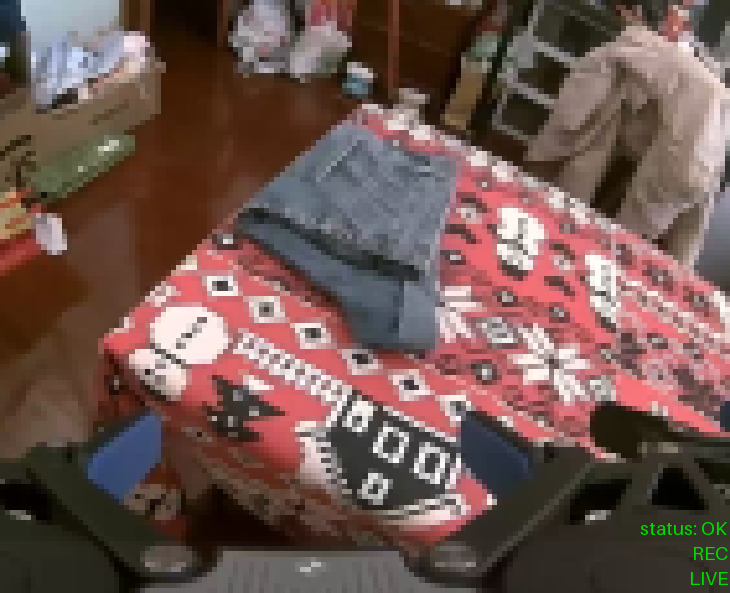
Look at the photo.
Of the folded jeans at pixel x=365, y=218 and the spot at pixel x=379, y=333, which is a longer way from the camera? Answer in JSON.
{"value": "folded jeans at pixel x=365, y=218"}
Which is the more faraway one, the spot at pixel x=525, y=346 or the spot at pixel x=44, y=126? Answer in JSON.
{"value": "spot at pixel x=44, y=126"}
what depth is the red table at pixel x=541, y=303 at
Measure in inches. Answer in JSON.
{"value_in": 18.3}
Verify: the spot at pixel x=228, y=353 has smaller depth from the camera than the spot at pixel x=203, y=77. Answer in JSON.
{"value": true}
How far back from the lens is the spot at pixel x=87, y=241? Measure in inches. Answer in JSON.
{"value_in": 41.8}
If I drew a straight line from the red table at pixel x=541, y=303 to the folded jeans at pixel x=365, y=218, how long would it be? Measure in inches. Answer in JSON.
{"value_in": 7.7}
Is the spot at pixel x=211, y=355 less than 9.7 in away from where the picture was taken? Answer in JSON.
{"value": false}
